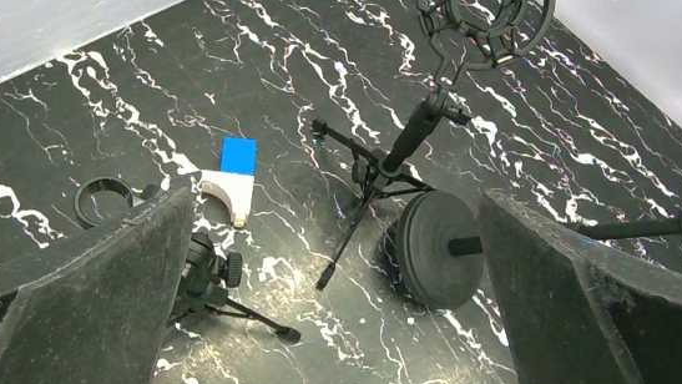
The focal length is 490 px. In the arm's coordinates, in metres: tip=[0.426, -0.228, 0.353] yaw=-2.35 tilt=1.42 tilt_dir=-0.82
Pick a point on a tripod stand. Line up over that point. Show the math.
Tripod stand: at (377, 170)
Where the gripper would land: (248, 354)
Offset right in the picture ≈ 0.096 m
Offset up in the picture ≈ 0.149 m
Picture right, in the arm's axes = (cos(yaw), sin(yaw)) = (cos(-2.35), sin(-2.35)) = (-0.703, -0.711)
Picture up, in the arm's axes = (-sin(yaw), cos(yaw)) = (0.711, -0.703)
Move = offset right × picture right + offset up × picture up = 0.096 × (-0.703, -0.711) + 0.149 × (0.711, -0.703) = (0.038, -0.173) m
Goal = tip + move = (0.426, -0.228) + (0.038, -0.173) = (0.464, -0.401) m
Length of the move = √(0.038² + (-0.173)²) = 0.177 m
Lined up before the move (within 0.02 m)? 0.177 ≥ 0.02, so no
